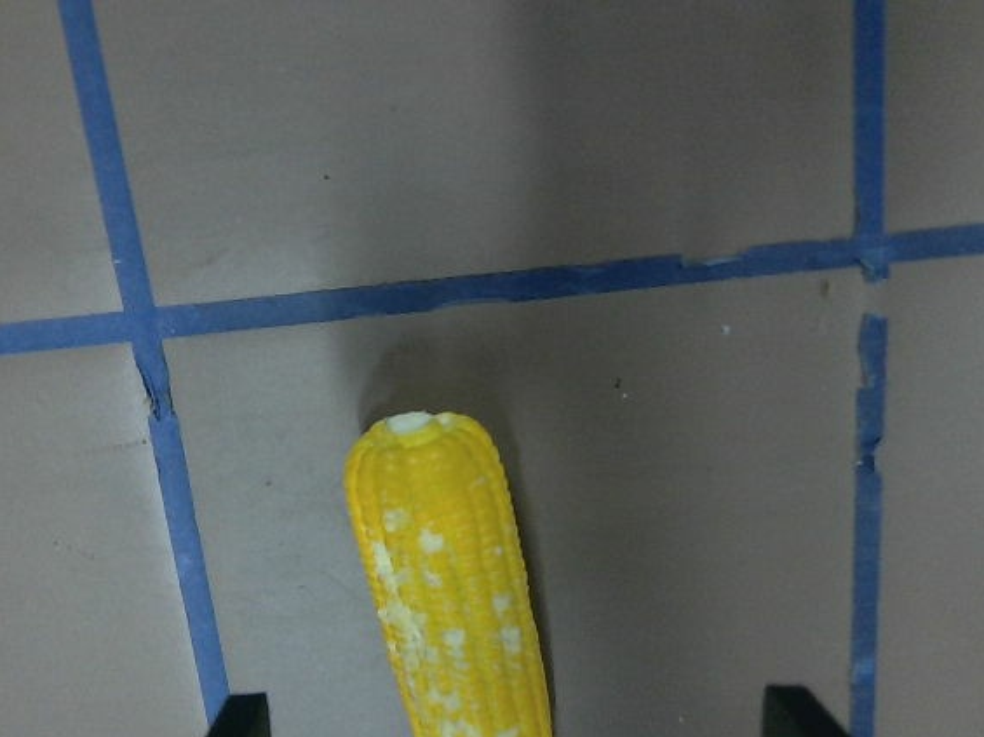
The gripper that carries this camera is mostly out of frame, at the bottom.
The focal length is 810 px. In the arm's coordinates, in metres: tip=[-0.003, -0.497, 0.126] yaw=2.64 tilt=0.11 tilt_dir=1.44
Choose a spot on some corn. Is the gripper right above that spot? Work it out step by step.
Corn: at (453, 626)
Where the gripper would land: (481, 565)
Gap right in the image: about -0.008 m
Gap up in the image: about -0.018 m
Image right, in the arm's axes = (cos(yaw), sin(yaw)) = (cos(2.64), sin(2.64)) = (-0.877, 0.481)
Image up, in the arm's axes = (-sin(yaw), cos(yaw)) = (-0.481, -0.877)
Move = gap right * image right + gap up * image up = -0.008 * (-0.877, 0.481) + (-0.018) * (-0.481, -0.877) = (0.016, 0.012) m
Goal = tip + move = (-0.003, -0.497) + (0.016, 0.012) = (0.013, -0.485) m
Distance to move = sqrt(0.016^2 + 0.012^2) = 0.02000 m
Lined up (within 0.02 m)? 0.02000 >= 0.02, so no
